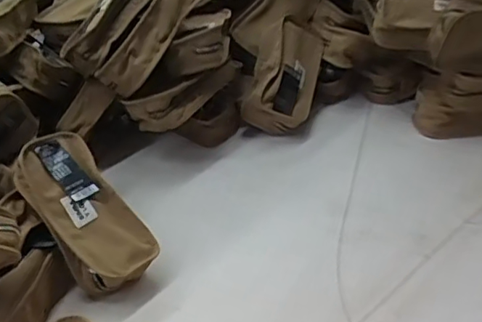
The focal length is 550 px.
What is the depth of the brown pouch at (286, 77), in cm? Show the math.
Endpoints: (301, 25), (266, 133)
True span ~ 18.1 cm
Span in the image = sqrt((301 - 266)**2 + (133 - 25)**2) = 114 px
Depth = focal length * true span / span in the image = 550 * 18.1 / 114 = 87.3 cm
